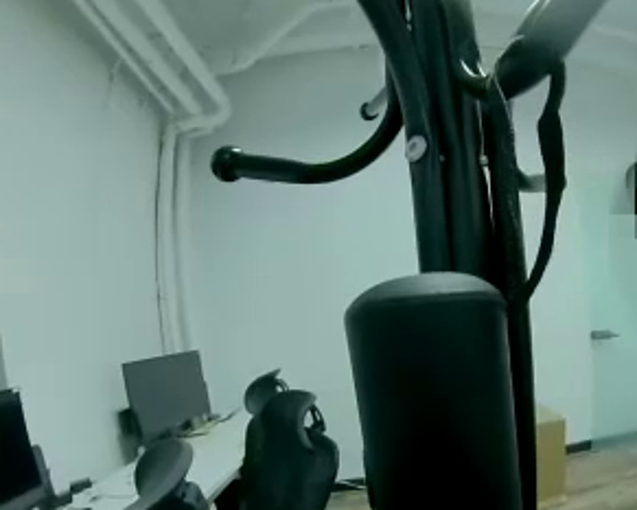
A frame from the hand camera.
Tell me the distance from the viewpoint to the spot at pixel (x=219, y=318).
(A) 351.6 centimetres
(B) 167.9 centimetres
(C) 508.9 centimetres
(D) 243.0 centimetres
(D) 243.0 centimetres
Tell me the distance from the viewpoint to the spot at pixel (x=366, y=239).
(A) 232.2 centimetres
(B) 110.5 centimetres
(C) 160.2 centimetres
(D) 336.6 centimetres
(A) 232.2 centimetres
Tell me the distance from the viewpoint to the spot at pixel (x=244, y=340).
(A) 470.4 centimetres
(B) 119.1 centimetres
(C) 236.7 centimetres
(C) 236.7 centimetres
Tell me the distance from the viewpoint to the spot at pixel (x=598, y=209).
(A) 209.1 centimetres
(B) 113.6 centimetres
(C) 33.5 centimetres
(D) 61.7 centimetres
(A) 209.1 centimetres
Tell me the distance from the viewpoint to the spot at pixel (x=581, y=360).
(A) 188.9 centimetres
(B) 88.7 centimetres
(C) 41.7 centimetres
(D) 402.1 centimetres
(A) 188.9 centimetres
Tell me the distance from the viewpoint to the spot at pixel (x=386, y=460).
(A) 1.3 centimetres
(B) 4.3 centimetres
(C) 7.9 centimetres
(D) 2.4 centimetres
(C) 7.9 centimetres
